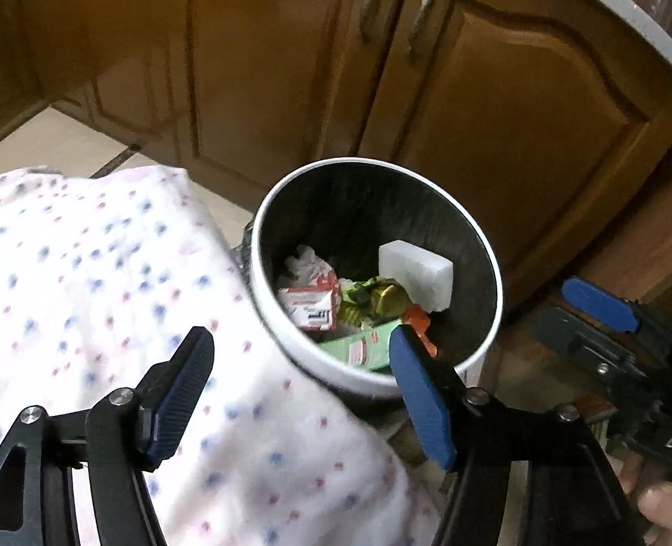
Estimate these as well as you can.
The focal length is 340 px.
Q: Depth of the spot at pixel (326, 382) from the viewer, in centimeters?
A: The spot at pixel (326, 382) lies at roughly 20.9 cm from the camera.
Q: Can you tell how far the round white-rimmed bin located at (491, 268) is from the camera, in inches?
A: Looking through the camera, the round white-rimmed bin located at (491, 268) is about 10.6 in away.
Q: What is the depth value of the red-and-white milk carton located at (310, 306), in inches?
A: In camera coordinates, the red-and-white milk carton located at (310, 306) has a depth of 9.8 in.
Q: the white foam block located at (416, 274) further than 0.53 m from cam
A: No.
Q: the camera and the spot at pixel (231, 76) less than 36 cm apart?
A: No.
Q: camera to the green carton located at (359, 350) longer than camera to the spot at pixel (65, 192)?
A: No.
